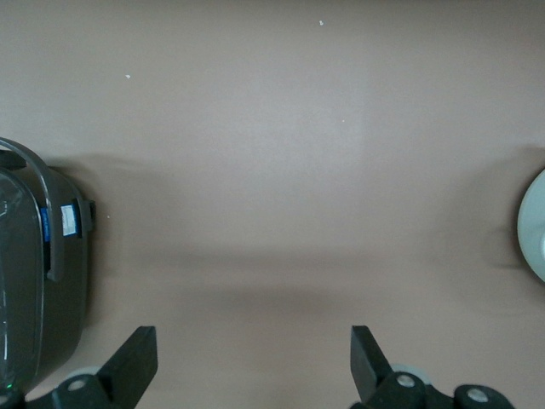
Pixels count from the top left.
Judging from the image, how far is the spot at pixel x=194, y=195 from the spot at pixel x=439, y=100, in inches? Just the number.
Answer: 17.5
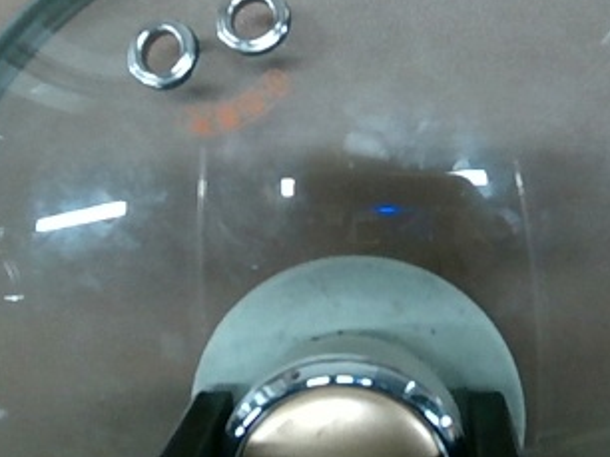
Judging from the image, how far is the spot at pixel x=379, y=354 from the spot at pixel x=595, y=416, in inches? Just the number.
Answer: 3.2
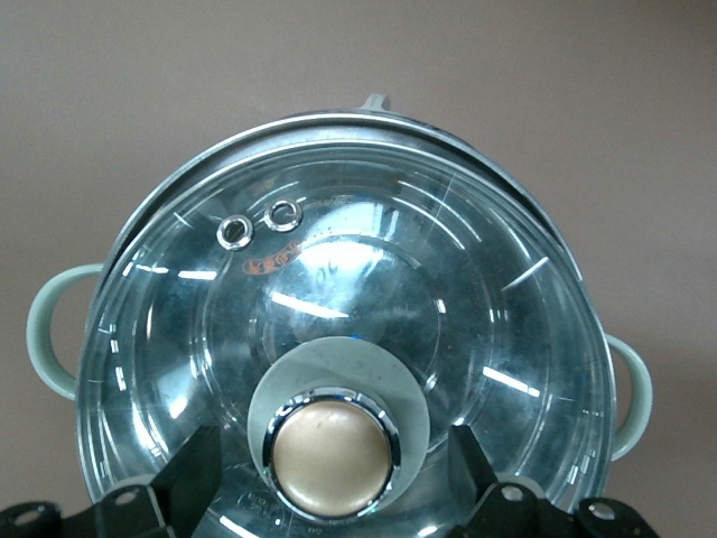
Judging from the image, how far is the spot at pixel x=359, y=54 from the spot at pixel x=336, y=452, in inches? Just the number.
Answer: 11.2
